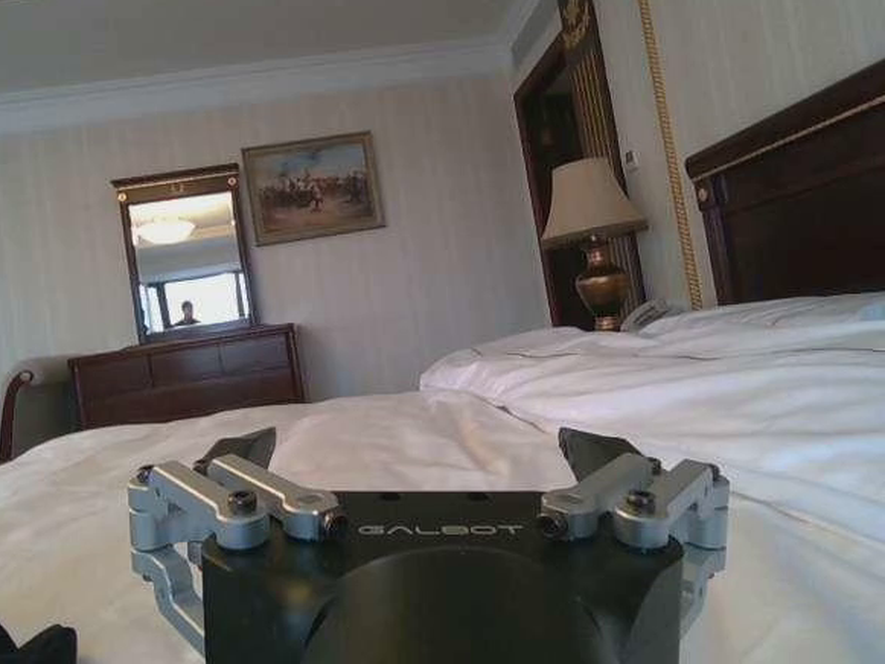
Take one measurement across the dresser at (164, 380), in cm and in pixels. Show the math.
Actual size ≈ 113.9 cm
Edges: (76, 393), (298, 361)
Apparent size = sqrt((298 - 76)^2 + (393 - 361)^2) = 224 px
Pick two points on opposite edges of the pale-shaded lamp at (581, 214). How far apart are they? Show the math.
Actual size ≈ 57.0 cm
Edges: (554, 171), (628, 288)
Apparent size = sqrt((628 - 554)^2 + (288 - 171)^2) = 138 px
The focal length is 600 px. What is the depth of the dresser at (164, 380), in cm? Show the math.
Distance = focal length * actual size / apparent size = 600 * 113.9 / 224 = 305.1 cm
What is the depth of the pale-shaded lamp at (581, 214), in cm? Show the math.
Distance = focal length * actual size / apparent size = 600 * 57.0 / 138 = 247.8 cm
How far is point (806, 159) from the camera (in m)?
1.552
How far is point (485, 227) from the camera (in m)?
3.738
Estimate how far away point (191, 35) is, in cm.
316.1
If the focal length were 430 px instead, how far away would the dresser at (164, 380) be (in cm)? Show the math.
Distance = focal length * actual size / apparent size = 430 * 113.9 / 224 = 218.6 cm
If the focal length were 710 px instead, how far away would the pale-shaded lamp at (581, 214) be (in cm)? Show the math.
Distance = focal length * actual size / apparent size = 710 * 57.0 / 138 = 293.3 cm
